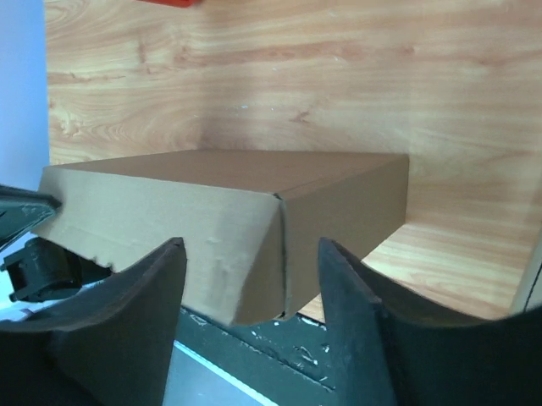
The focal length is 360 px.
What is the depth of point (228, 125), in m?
0.423
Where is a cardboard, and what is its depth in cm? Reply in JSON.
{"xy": [251, 203], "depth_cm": 16.6}
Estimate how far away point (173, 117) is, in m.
0.483
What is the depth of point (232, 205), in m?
0.173
